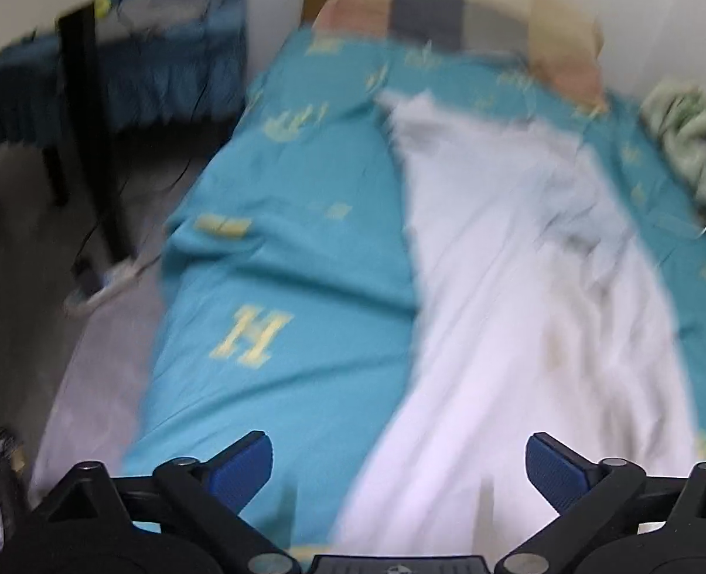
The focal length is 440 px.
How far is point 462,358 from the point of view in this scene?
11.74 inches

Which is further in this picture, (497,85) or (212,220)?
(497,85)

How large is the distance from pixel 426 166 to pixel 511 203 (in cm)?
9.9

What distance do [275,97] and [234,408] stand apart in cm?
49.7

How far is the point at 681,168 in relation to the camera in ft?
2.237

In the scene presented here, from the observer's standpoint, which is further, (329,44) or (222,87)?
(222,87)

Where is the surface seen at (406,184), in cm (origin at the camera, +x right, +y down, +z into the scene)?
(5.4, -10.5, 43.9)

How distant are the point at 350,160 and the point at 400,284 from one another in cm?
19.8

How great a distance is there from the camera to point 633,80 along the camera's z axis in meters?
1.180

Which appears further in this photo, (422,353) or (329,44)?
(329,44)

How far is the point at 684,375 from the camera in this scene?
13.56 inches

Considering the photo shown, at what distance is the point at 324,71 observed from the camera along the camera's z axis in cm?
66.4

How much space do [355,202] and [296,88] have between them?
303mm

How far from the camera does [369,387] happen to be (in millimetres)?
291

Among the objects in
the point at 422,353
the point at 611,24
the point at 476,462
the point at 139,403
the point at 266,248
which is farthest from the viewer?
the point at 611,24

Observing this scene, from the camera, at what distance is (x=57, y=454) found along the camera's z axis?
1.936 ft

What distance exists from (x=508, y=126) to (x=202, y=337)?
0.519 m

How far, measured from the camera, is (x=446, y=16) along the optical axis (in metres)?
0.853

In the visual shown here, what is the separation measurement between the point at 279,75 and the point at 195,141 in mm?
576

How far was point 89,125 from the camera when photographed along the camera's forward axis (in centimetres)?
61.6

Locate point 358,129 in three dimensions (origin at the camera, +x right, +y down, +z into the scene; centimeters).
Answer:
(0.3, -20.1, 53.5)

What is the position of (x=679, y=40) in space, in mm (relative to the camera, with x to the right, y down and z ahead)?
(1016, -857, 954)

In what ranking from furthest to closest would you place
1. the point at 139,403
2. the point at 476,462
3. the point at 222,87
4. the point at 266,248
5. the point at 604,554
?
the point at 222,87 → the point at 139,403 → the point at 266,248 → the point at 476,462 → the point at 604,554
